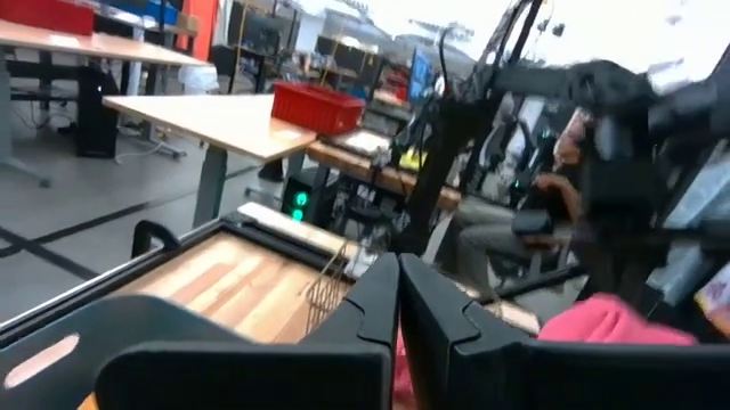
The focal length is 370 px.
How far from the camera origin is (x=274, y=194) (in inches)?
135.61

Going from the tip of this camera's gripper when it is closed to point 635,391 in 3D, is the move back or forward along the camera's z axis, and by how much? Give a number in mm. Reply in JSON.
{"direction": "back", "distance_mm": 74}

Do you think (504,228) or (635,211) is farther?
(504,228)

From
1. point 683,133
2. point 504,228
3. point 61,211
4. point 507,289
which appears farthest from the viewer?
point 61,211

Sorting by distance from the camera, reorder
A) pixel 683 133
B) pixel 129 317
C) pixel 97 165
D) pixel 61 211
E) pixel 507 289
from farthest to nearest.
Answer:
pixel 97 165, pixel 61 211, pixel 507 289, pixel 129 317, pixel 683 133

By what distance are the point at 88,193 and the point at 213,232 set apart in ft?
7.843

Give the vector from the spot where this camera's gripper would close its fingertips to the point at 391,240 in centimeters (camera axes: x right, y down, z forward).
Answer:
(3.5, 4.2, 58.8)

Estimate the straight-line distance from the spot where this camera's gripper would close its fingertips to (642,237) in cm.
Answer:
30.9

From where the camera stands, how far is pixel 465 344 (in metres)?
0.059

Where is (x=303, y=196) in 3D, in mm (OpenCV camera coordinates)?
(-426, -80, 2481)

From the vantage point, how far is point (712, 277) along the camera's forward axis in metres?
2.315

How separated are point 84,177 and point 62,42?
92.0 cm

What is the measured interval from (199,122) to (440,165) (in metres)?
1.412

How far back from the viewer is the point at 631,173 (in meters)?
0.325

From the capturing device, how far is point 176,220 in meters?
2.563

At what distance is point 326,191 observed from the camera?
245.2cm

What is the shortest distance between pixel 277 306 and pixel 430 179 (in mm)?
345

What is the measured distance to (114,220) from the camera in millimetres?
2335

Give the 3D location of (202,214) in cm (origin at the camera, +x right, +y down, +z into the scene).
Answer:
(-87.2, 3.3, 194.7)

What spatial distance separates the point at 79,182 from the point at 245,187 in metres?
1.226

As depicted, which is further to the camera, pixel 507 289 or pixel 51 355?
pixel 507 289

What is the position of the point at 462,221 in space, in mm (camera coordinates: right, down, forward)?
(524, 73, 2041)

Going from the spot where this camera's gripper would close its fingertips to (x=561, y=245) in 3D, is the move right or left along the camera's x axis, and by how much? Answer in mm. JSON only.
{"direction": "right", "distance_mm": 195}

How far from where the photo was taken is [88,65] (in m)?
2.968

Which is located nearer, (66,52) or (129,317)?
(129,317)

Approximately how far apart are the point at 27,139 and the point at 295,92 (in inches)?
98.64

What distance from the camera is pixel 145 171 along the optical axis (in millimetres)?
3139
